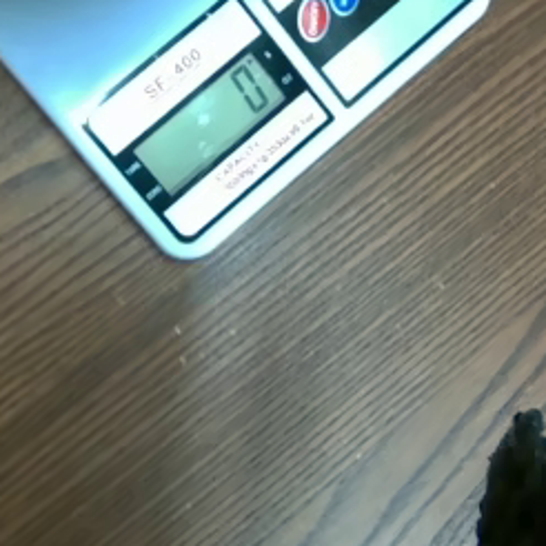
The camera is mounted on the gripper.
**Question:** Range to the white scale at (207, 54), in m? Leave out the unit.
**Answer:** 0.239

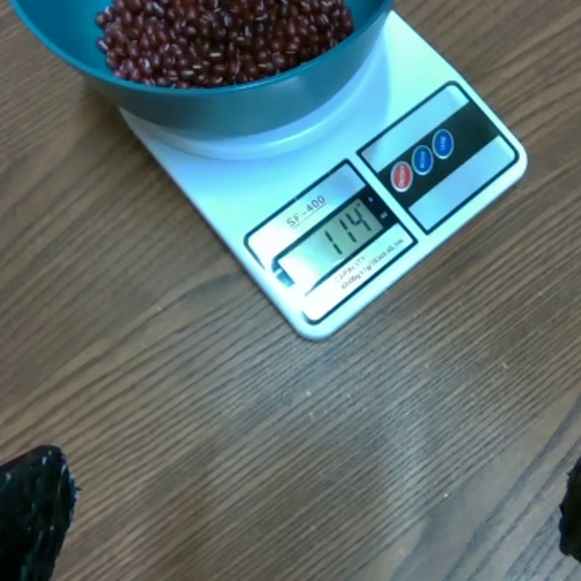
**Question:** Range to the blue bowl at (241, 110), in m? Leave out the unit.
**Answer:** 0.201

